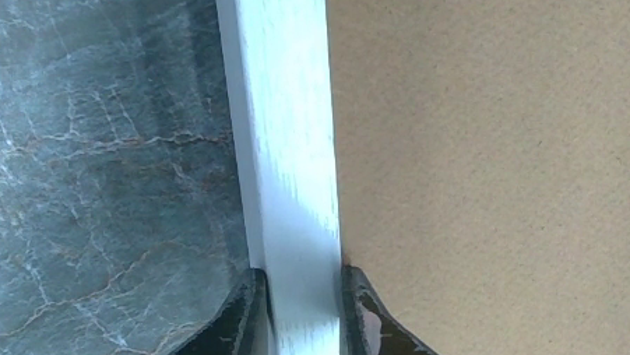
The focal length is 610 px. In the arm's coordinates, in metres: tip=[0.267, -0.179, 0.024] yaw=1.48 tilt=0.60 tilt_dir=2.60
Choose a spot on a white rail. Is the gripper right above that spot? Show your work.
White rail: at (277, 80)
Where the gripper would land: (292, 263)
Error right in the picture ≈ -0.007 m
Error up in the picture ≈ 0.051 m
Picture right, in the arm's axes = (cos(yaw), sin(yaw)) = (cos(1.48), sin(1.48)) = (0.091, 0.996)
Picture up, in the arm's axes = (-sin(yaw), cos(yaw)) = (-0.996, 0.091)
Move = error right · picture right + error up · picture up = -0.007 · (0.091, 0.996) + 0.051 · (-0.996, 0.091) = (-0.051, -0.002) m
New position = tip + move = (0.267, -0.179) + (-0.051, -0.002) = (0.216, -0.181) m
Distance to move = √((-0.051)² + (-0.002)²) = 0.051 m
Lined up (within 0.02 m)? 0.051 ≥ 0.02, so no
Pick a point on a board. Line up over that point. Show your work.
Board: at (605, 122)
Where the gripper would land: (292, 263)
Error right in the picture ≈ 0.088 m
Error up in the picture ≈ 0.033 m
Picture right, in the arm's axes = (cos(yaw), sin(yaw)) = (cos(1.48), sin(1.48)) = (0.091, 0.996)
Picture up, in the arm's axes = (-sin(yaw), cos(yaw)) = (-0.996, 0.091)
Move = error right · picture right + error up · picture up = 0.088 · (0.091, 0.996) + 0.033 · (-0.996, 0.091) = (-0.025, 0.091) m
New position = tip + move = (0.267, -0.179) + (-0.025, 0.091) = (0.242, -0.088) m
Distance to move = √((-0.025)² + 0.091²) = 0.094 m
Lined up before the move (within 0.02 m)? 0.094 ≥ 0.02, so no
